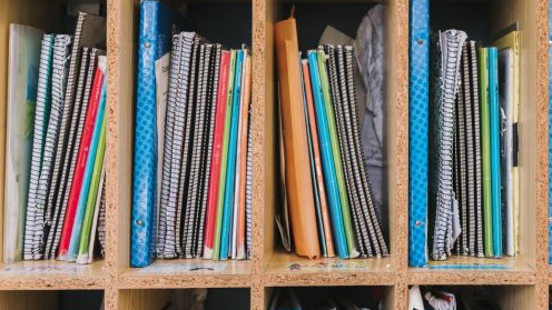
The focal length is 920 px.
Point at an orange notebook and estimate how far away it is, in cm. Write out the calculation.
Pixel: (296, 142)
Opposite edges: (285, 20), (309, 258)
Size in pixels = sqrt((309 - 285)^2 + (258 - 20)^2) = 239 px
Physical size ≈ 28.9 cm
Distance from the camera = focal length * physical size / size in pixels = 920 * 28.9 / 239 = 111.2 cm
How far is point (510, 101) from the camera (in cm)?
109.7
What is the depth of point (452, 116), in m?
1.081
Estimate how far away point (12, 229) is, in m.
1.098
